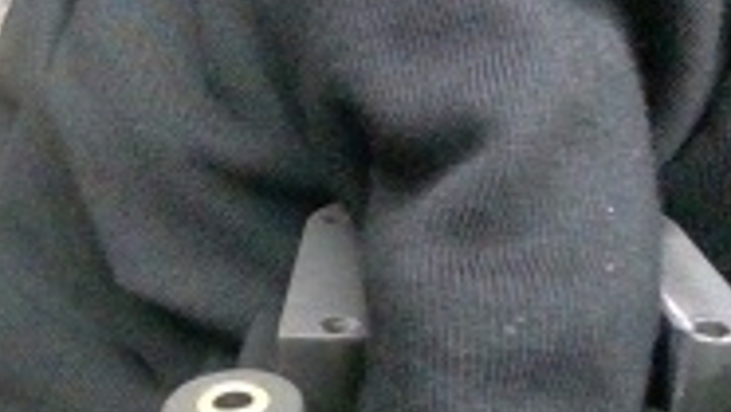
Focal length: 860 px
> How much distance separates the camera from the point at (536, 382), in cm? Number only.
6.8
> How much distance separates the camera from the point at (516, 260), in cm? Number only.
7.2
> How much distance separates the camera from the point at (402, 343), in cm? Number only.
7.1
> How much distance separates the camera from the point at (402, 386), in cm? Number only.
7.0
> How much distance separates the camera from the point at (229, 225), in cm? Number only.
10.6
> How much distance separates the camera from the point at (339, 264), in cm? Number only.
9.2
